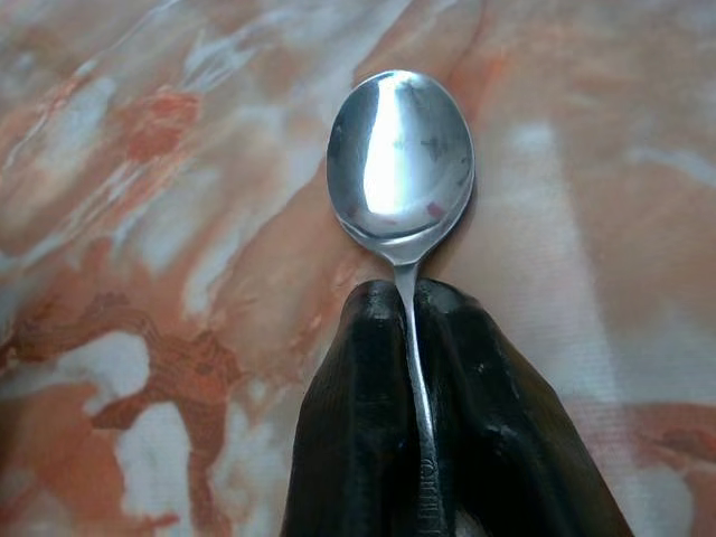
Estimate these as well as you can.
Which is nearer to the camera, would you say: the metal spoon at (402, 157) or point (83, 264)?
the metal spoon at (402, 157)
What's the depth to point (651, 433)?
86 millimetres
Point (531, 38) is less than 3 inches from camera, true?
no
